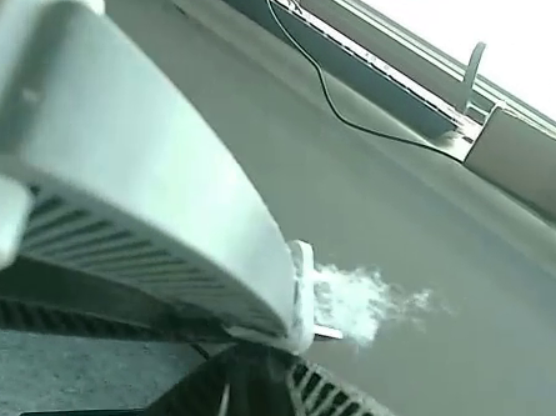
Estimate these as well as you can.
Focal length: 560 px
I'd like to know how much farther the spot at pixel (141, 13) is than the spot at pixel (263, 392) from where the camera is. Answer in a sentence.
The spot at pixel (141, 13) is 46.8 cm farther back.
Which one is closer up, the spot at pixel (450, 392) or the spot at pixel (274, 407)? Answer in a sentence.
The nearer one is the spot at pixel (274, 407).
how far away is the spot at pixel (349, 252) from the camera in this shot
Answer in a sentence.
It's 50.3 cm away.
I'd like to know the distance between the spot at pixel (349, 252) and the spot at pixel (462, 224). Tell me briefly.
Best guess: 10.6 cm.
